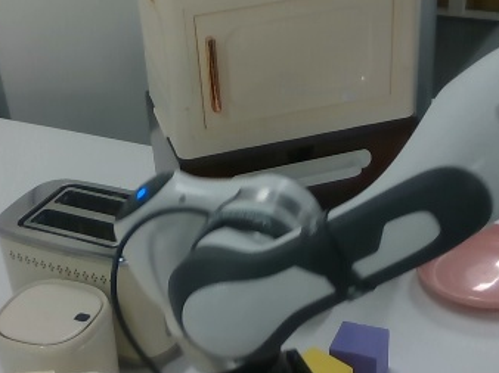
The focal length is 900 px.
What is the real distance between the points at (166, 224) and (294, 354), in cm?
24.1
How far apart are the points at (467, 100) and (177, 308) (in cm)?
26.2
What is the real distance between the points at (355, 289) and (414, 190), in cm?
8.8
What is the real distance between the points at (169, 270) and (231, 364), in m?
0.111
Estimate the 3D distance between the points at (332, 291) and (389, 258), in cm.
4.9
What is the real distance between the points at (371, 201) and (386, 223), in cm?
1.9
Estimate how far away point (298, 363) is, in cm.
92.6
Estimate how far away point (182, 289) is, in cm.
68.4
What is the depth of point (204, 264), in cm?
67.2
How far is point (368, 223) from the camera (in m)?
0.619
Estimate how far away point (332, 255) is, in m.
0.634
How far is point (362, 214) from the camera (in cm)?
61.9
